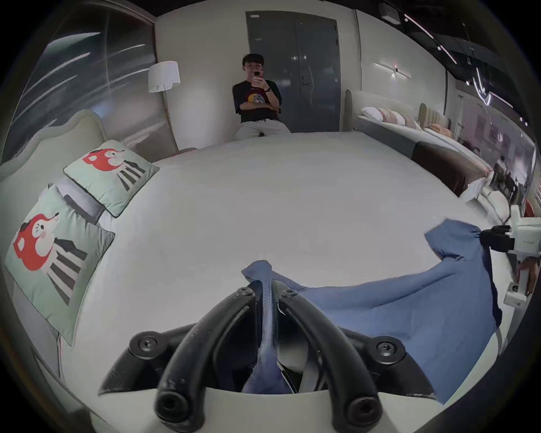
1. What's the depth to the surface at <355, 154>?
~26.2 inches.
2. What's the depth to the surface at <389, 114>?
~70.2 inches.
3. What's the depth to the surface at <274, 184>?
~19.4 inches.
